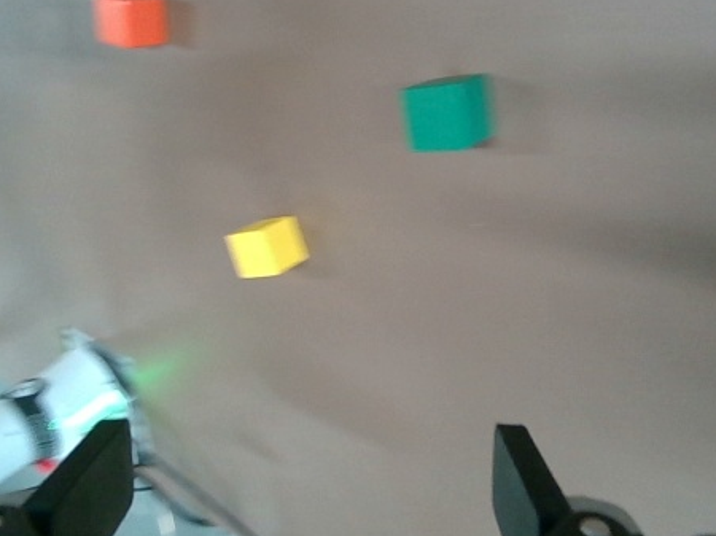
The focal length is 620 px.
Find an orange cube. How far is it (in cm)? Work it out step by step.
Position in the image: (129, 19)
Edges: (96, 19), (166, 19)
Apparent span = 166 - 96 = 70 px
Real span: about 7.5 cm
Distance = focal length * real span / apparent span = 620 * 7.5 / 70 = 66.4 cm
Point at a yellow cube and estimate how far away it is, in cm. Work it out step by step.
Position in the image: (264, 248)
Edges: (233, 260), (301, 237)
Apparent span = sqrt((301 - 233)^2 + (260 - 237)^2) = 72 px
Real span: about 7.5 cm
Distance = focal length * real span / apparent span = 620 * 7.5 / 72 = 64.6 cm
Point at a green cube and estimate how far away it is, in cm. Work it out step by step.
Position in the image: (447, 115)
Edges: (404, 118), (490, 109)
Apparent span = sqrt((490 - 404)^2 + (118 - 109)^2) = 86 px
Real span: about 6.7 cm
Distance = focal length * real span / apparent span = 620 * 6.7 / 86 = 48.3 cm
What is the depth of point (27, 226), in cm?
104.5
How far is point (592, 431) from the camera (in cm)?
51.8
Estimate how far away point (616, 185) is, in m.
0.44
